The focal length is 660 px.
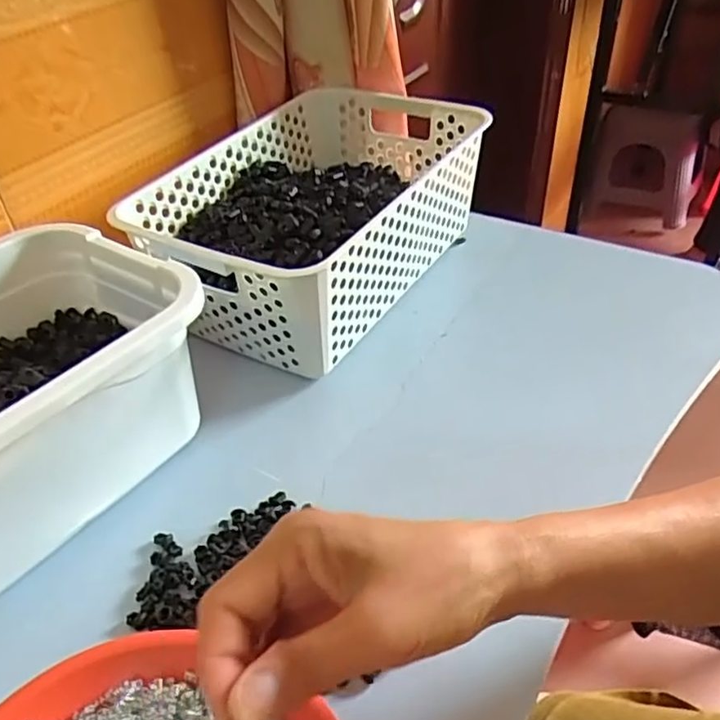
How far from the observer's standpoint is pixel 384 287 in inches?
21.51

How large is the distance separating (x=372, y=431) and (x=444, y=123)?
0.316m

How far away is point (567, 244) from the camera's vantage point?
0.635 metres

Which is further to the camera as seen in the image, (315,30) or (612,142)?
(612,142)

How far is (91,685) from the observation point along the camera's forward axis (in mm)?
318

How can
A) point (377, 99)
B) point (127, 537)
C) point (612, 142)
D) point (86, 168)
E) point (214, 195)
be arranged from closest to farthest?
1. point (127, 537)
2. point (86, 168)
3. point (214, 195)
4. point (377, 99)
5. point (612, 142)

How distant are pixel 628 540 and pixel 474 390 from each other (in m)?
0.263

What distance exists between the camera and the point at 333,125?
69.4 cm

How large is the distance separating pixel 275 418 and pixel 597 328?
298 mm

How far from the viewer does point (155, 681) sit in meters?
0.319

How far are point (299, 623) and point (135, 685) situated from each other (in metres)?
0.112

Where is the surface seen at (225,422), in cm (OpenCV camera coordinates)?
(-9.9, 4.7, 48.0)

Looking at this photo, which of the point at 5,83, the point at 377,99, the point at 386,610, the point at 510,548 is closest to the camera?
the point at 386,610

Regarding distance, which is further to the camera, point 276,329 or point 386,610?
point 276,329

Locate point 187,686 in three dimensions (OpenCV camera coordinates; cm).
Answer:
(-8.6, 16.4, 31.7)

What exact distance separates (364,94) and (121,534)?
472mm

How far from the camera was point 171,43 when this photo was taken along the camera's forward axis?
577 millimetres

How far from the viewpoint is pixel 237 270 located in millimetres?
454

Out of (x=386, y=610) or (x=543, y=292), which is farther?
(x=543, y=292)

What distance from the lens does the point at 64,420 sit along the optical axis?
356 millimetres

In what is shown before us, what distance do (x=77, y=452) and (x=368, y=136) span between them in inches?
17.72

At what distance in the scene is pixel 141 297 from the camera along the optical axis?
46.7 cm

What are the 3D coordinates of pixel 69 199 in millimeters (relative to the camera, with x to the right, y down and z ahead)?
(-236, -129, 538)
